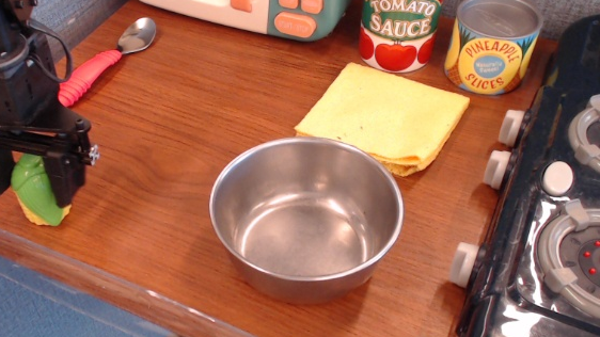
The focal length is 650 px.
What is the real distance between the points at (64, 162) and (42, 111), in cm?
3.5
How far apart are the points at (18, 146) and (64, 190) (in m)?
0.040
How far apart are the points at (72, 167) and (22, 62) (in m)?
0.070
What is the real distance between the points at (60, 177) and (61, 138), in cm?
2.5
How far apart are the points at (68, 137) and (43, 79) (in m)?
0.040
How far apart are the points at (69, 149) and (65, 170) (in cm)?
1.3
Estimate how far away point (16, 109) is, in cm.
38.0
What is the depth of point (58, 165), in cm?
39.6
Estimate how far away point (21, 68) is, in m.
0.377
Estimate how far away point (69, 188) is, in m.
0.412
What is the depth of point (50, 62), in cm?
40.4
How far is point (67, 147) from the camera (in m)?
0.396
